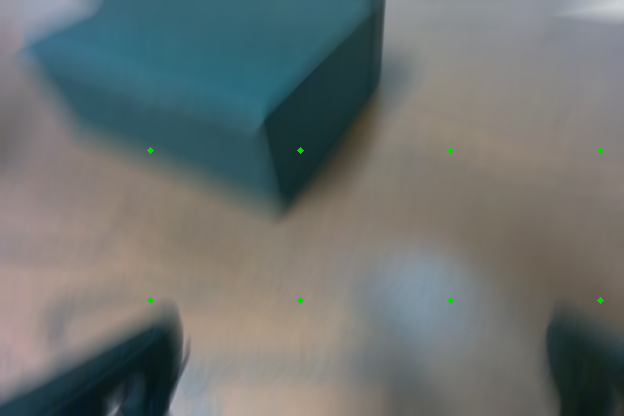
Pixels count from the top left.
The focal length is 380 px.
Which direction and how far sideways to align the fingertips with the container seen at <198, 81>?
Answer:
Approximately 9.7 centimeters to the left.
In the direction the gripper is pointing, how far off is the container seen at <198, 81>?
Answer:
Approx. 16.6 centimeters.
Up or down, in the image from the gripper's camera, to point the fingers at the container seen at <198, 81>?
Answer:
Go up.
